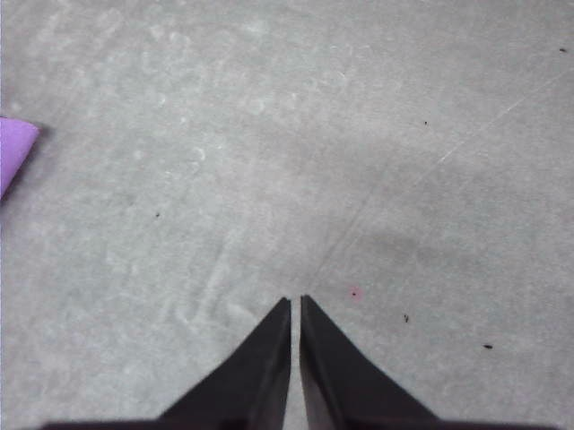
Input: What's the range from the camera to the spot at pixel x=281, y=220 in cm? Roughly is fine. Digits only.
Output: 30
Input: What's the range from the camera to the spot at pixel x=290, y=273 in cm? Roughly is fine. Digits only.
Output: 29
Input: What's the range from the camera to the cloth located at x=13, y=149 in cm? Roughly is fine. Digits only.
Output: 32
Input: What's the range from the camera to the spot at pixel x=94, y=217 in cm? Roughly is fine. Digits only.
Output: 31
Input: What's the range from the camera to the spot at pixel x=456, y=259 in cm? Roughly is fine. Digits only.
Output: 28
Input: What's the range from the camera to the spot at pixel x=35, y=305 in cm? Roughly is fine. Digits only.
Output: 29
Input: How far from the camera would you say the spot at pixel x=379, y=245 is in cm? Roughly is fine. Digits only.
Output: 29
